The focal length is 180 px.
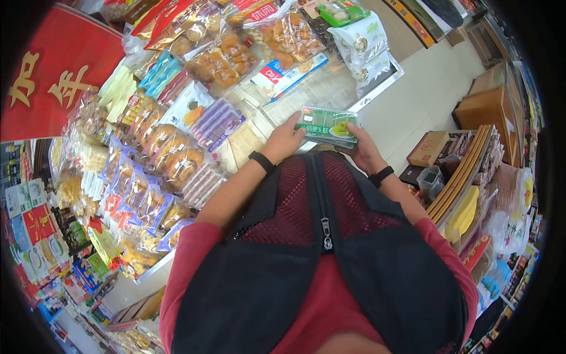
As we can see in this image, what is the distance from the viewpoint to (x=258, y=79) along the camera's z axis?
486 millimetres

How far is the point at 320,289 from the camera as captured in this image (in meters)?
0.145

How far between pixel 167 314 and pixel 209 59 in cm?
56.1

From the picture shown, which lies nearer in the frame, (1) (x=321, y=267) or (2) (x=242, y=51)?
(1) (x=321, y=267)

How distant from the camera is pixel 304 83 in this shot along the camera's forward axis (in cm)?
53.0

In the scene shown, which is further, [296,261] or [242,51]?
[242,51]

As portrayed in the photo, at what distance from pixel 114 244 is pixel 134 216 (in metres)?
0.286

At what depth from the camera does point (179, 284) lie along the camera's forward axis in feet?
0.639

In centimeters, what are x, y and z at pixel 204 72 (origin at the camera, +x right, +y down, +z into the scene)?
(-21.5, -32.1, 47.8)

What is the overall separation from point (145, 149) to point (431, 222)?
79.8 centimetres

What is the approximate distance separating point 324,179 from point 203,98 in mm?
413

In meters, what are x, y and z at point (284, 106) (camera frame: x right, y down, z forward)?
(0.038, -0.212, 0.545)

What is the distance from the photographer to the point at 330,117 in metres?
0.427

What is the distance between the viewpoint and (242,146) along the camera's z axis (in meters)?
0.573

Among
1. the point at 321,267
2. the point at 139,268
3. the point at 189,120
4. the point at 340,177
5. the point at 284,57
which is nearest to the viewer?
the point at 321,267

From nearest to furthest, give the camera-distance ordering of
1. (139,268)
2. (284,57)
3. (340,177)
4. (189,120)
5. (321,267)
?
(321,267), (340,177), (284,57), (189,120), (139,268)

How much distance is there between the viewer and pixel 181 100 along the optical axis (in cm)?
43.4

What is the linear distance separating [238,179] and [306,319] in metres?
0.308

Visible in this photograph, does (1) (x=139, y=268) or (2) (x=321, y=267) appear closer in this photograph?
(2) (x=321, y=267)

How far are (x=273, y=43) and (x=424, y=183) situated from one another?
3.917 ft

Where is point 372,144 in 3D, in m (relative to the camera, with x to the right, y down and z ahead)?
(0.239, -0.071, 0.386)

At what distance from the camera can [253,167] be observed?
393 mm

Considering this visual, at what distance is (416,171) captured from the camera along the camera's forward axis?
111.2 cm
